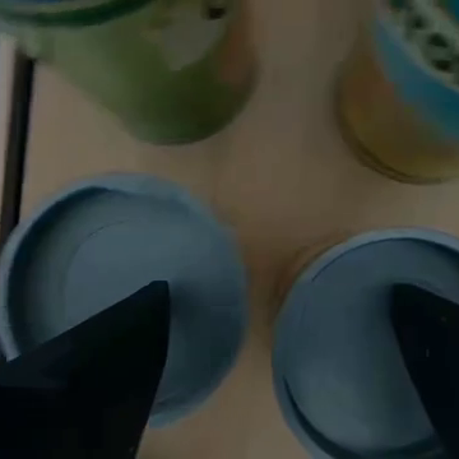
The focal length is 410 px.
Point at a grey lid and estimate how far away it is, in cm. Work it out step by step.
Location: (121, 235)
Edges: (13, 235), (239, 340)
Size in the image = √((239 − 13)² + (340 − 235)²) = 249 px
Real size ≈ 6.5 cm
Depth = focal length × real size / size in the image = 410 × 6.5 / 249 = 10.7 cm
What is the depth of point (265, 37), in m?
0.159
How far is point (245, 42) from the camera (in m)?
0.128
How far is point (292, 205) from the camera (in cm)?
15.7
